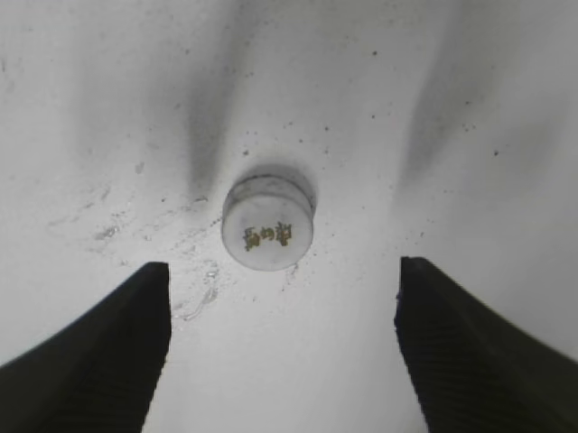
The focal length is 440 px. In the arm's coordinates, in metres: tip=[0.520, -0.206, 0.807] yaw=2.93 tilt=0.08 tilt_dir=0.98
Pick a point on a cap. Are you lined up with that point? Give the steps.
Cap: pixel (268, 233)
Spot straight below the gripper: (287, 252)
Offset right in the picture ≈ -0.006 m
Offset up in the picture ≈ 0.007 m
Picture right, in the arm's axes = (cos(yaw), sin(yaw)) = (cos(2.93), sin(2.93)) = (-0.978, 0.210)
Picture up, in the arm's axes = (-sin(yaw), cos(yaw)) = (-0.210, -0.978)
Move = offset right × picture right + offset up × picture up = -0.006 × (-0.978, 0.210) + 0.007 × (-0.210, -0.978) = (0.004, -0.008) m
New position = tip + move = (0.520, -0.206) + (0.004, -0.008) = (0.524, -0.214) m
Length of the move = √(0.004² + (-0.008)²) = 0.009 m
Lined up (within 0.02 m)? 0.009 < 0.02, so yes
